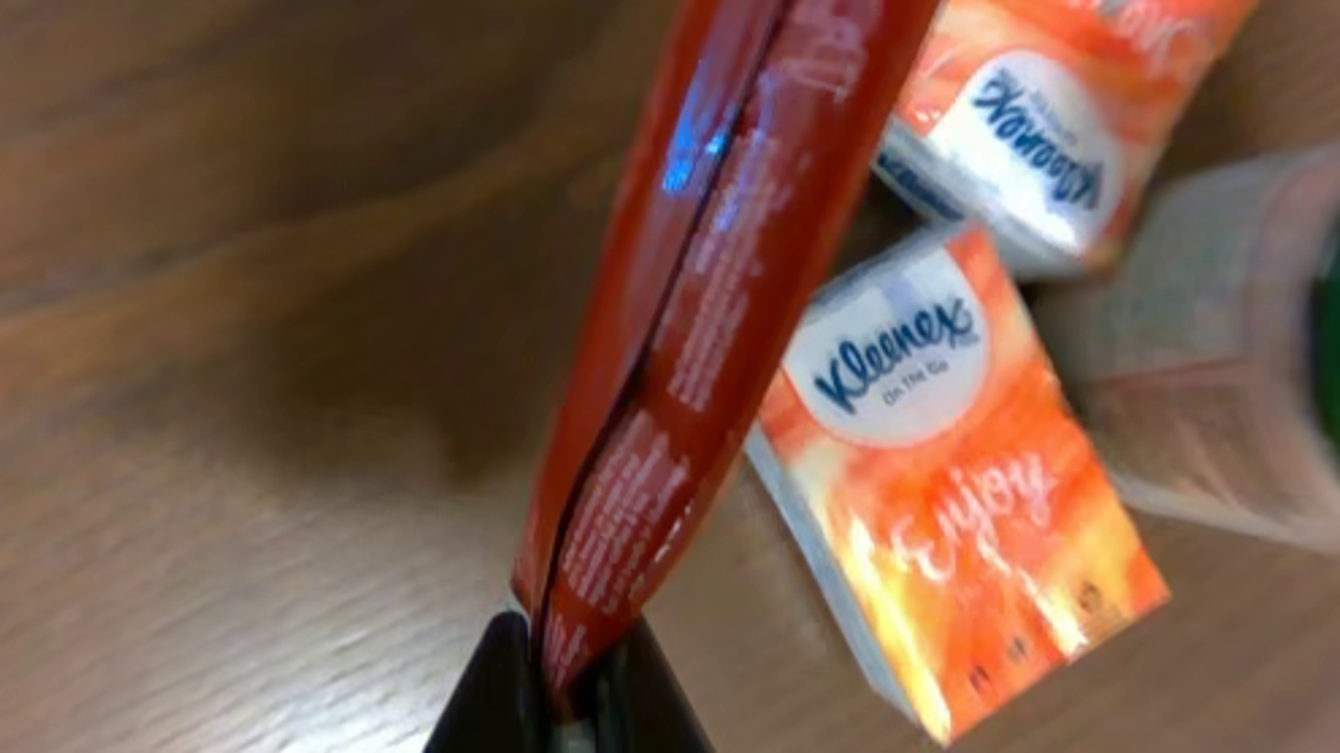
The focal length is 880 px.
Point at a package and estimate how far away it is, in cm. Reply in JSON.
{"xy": [919, 445], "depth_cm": 14.5}
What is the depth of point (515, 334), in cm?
16.2
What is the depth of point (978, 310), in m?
0.15
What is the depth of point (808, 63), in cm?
6.3
